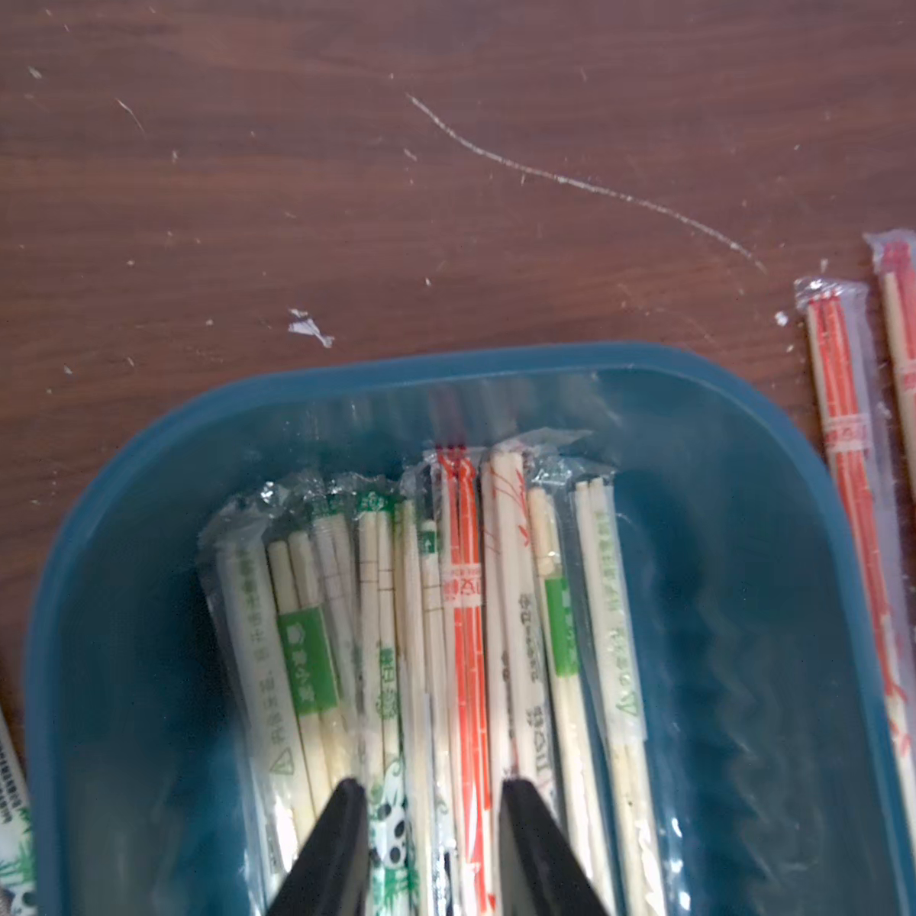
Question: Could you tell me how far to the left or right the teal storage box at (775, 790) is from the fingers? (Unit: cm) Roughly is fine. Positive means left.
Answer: -9

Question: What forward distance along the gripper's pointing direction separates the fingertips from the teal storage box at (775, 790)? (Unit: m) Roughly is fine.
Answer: 0.02

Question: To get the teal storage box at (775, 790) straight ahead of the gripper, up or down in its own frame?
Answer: down

